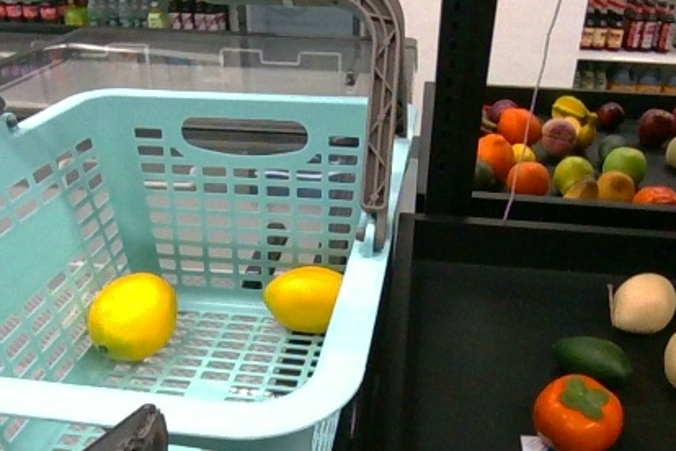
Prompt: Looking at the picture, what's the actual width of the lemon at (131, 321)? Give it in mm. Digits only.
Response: 64

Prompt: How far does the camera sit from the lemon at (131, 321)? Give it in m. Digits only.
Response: 0.492

